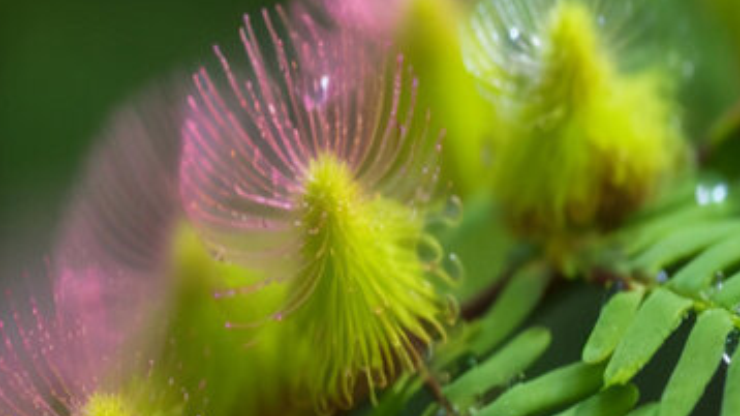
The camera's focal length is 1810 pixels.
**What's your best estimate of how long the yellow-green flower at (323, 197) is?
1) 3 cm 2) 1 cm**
1

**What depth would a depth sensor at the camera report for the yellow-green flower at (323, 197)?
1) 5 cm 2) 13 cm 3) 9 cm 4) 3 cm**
2

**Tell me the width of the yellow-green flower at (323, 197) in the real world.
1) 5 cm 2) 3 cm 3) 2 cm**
3

